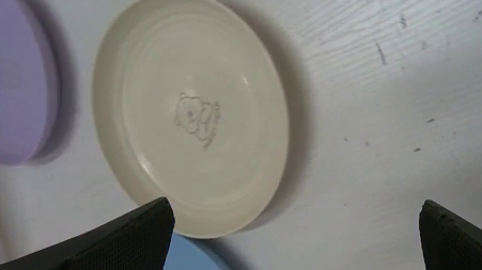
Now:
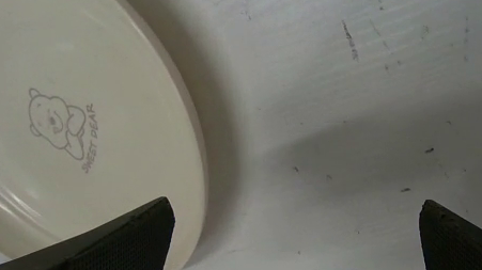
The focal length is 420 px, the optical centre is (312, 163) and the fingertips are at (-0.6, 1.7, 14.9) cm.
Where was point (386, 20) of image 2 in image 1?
[401, 41]
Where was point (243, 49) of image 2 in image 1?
[316, 61]
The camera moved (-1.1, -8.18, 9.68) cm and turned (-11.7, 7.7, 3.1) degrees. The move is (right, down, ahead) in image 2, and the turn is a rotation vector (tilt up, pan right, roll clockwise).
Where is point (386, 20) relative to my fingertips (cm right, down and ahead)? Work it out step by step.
Same point in image 1: (401, 41)
Lens distortion: small
Corrected for the turn = (401, 41) rotated by (11.7, -7.7, -3.1) degrees = (339, -60)
Disparity in y = -60 - 20 = -80 px
Pixels from centre = -60 - 163 = -223 px
Depth = (focal length * move down - pixels from centre * move ahead) / disparity = (420 * (-8.18) - (-223) * 9.68) / (-80) = (-3435.6 - (-2158.64)) / (-80) = -1276.96 / (-80) = 16.0 cm
Right of the camera = (x - centre x) * depth / focal length = (386 - 312) * 16.0 / 420 = 2.8 cm
Down from the camera = (y - centre y) * depth / focal length = (20 - 163) * 16.0 / 420 = -5.4 cm
Offset = (right, down, depth) - fingertips = (2.8, -5.4, 16.0) - (-0.6, 1.7, 14.9) = (3.4, -7.1, 1.1) cm
Between the fingers? no
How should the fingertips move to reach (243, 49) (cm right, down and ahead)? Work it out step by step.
Same point in image 1: (316, 61)
Lens distortion: small
Corrected for the turn = (316, 61) rotated by (11.7, -7.7, -3.1) degrees = (249, -36)
Disparity in y = -36 - 49 = -85 px
Pixels from centre = -36 - 163 = -199 px
Depth = (focal length * move down - pixels from centre * move ahead) / disparity = (420 * (-8.18) - (-199) * 9.68) / (-85) = (-3435.6 - (-1926.32)) / (-85) = -1509.28 / (-85) = 17.8 cm
Right of the camera = (x - centre x) * depth / focal length = (243 - 312) * 17.8 / 420 = -2.9 cm
Down from the camera = (y - centre y) * depth / focal length = (49 - 163) * 17.8 / 420 = -4.8 cm
Offset = (right, down, depth) - fingertips = (-2.9, -4.8, 17.8) - (-0.6, 1.7, 14.9) = (-2.3, -6.5, 2.9) cm
Between the fingers? no
